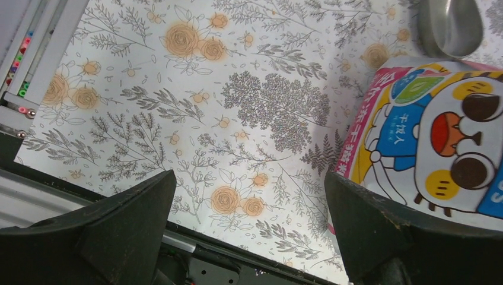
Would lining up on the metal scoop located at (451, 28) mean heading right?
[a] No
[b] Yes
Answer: [b] Yes
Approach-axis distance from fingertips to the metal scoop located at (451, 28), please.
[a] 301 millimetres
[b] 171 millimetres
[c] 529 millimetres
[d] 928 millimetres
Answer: [a] 301 millimetres
